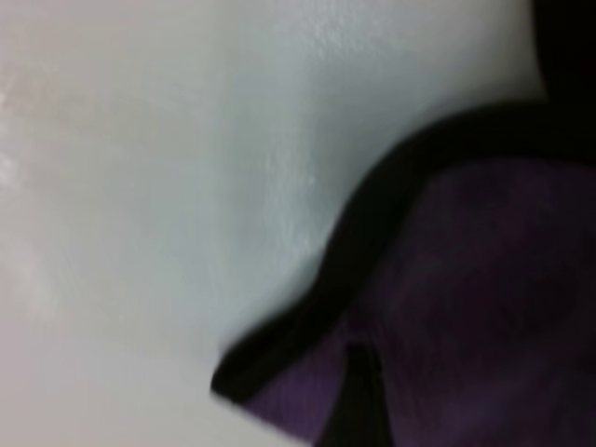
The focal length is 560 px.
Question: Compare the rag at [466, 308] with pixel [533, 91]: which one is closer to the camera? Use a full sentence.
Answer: Checking the rag at [466, 308] against pixel [533, 91], the one with less depth is pixel [533, 91].

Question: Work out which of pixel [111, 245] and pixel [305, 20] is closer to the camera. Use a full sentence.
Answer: Looking at pixel [111, 245] and pixel [305, 20], the camera sits closer to pixel [305, 20].

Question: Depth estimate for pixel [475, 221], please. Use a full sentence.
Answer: The depth at pixel [475, 221] is 13.6 cm.

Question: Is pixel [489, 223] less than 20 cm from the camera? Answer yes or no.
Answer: yes

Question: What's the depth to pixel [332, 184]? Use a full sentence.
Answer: The z-distance from the camera to pixel [332, 184] is 14.0 cm.

